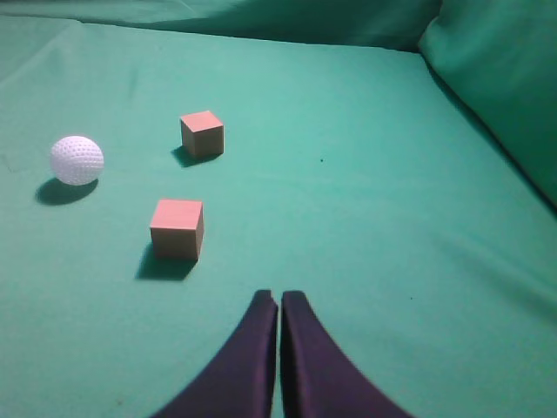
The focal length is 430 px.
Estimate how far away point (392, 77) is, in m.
0.550
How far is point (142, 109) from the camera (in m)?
0.453
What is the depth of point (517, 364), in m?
0.238
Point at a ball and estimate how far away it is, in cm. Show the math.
Pixel: (77, 158)
Edges: (77, 135), (77, 185)
Span in the image = 185 - 135 = 50 px
Actual span ~ 4.0 cm
Distance from the camera = focal length * actual span / span in the image = 430 * 4.0 / 50 = 34.4 cm
